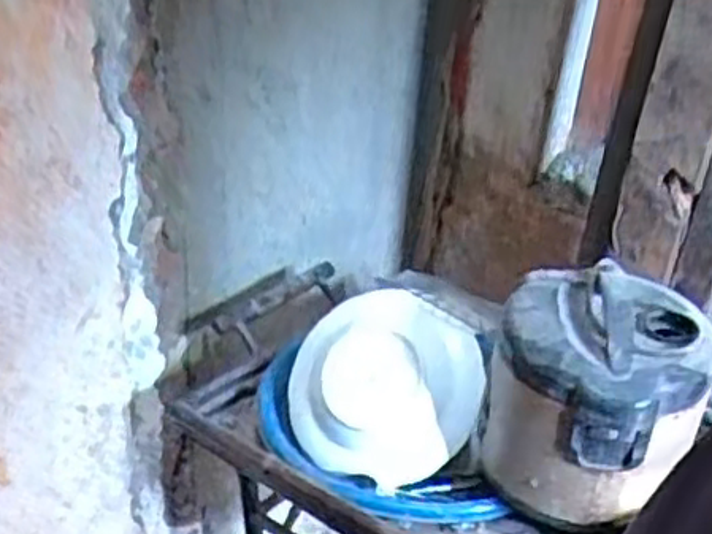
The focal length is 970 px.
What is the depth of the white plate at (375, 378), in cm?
105.0
